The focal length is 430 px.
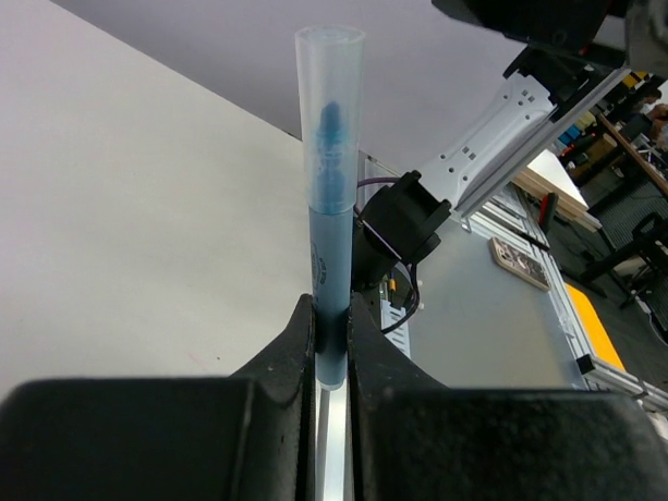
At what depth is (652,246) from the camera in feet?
11.072

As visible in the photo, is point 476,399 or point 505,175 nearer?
point 476,399

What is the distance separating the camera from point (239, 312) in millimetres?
428

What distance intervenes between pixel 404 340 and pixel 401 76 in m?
0.421

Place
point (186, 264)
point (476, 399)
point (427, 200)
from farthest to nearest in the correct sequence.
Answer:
point (427, 200) > point (186, 264) > point (476, 399)

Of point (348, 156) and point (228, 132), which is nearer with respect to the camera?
point (348, 156)

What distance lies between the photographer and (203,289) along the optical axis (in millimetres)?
421

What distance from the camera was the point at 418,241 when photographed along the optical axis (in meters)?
0.456

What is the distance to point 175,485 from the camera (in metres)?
0.031

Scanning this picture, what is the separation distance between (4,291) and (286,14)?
0.519m

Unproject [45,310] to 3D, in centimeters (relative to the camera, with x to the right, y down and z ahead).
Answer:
(-22.5, 4.7, 33.0)

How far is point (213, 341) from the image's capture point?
39.2cm

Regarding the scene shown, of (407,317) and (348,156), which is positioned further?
(407,317)

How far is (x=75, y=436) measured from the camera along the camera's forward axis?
0.032 m

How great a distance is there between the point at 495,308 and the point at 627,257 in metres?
3.455

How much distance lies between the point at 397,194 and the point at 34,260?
33.8cm

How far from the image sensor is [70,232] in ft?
1.250

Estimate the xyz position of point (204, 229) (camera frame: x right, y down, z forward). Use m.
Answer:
(-0.142, -0.023, 0.470)

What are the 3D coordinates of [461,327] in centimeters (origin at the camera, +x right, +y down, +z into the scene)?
(18.5, 11.2, 61.9)

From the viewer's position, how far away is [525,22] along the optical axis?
0.572 ft

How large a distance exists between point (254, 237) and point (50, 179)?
0.687ft

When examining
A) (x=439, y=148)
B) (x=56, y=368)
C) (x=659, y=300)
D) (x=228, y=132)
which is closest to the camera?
(x=56, y=368)

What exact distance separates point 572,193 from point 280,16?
2.879 feet
